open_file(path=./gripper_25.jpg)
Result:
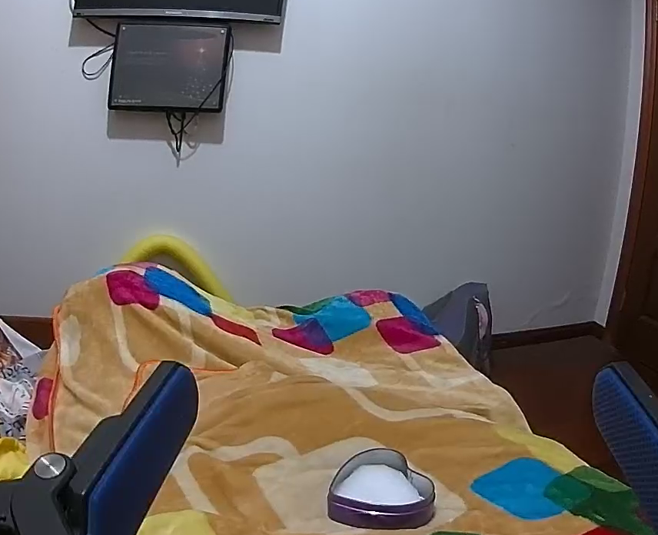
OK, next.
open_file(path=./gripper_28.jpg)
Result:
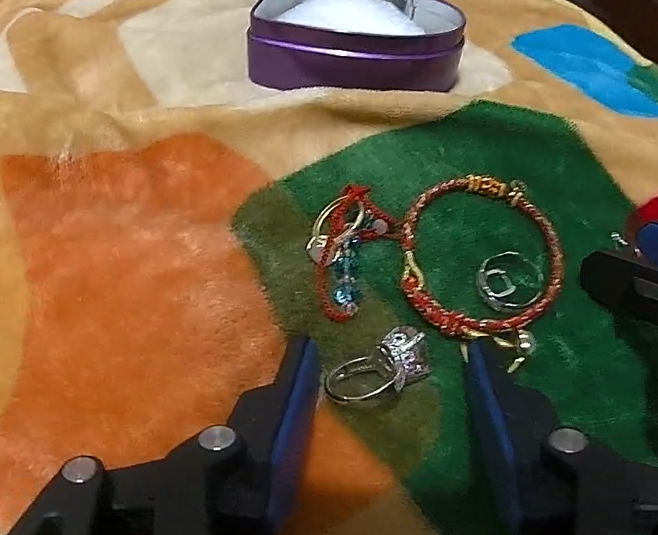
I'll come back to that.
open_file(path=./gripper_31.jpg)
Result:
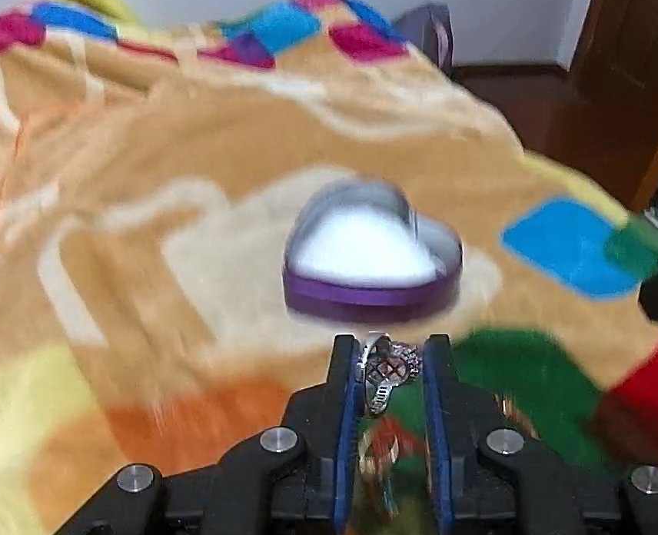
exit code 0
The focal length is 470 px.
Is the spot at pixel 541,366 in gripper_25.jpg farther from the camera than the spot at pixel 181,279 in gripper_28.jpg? yes
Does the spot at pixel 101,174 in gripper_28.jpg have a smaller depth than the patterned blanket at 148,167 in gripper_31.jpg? yes
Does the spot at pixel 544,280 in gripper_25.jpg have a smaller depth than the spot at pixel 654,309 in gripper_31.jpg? no
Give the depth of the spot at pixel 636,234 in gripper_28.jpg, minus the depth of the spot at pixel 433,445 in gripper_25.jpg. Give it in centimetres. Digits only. -36.7
